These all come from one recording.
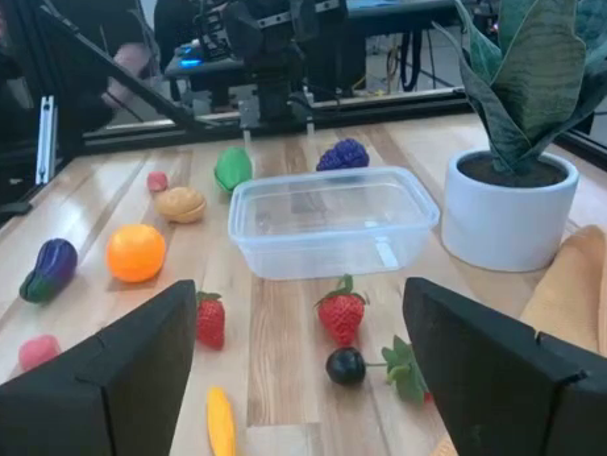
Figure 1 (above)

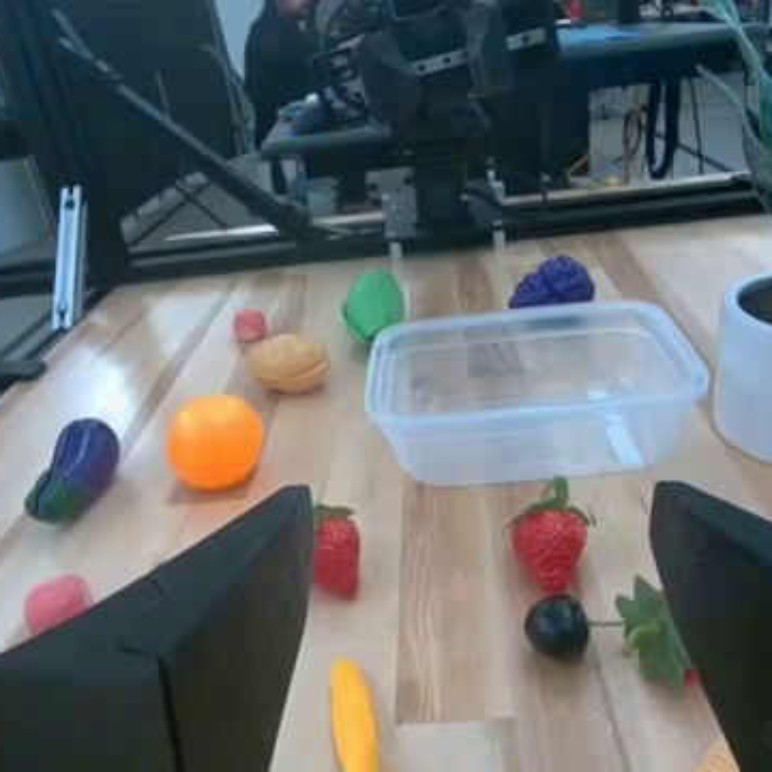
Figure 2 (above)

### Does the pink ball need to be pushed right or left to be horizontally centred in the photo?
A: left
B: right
B: right

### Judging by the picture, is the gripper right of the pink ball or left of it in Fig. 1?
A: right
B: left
A: right

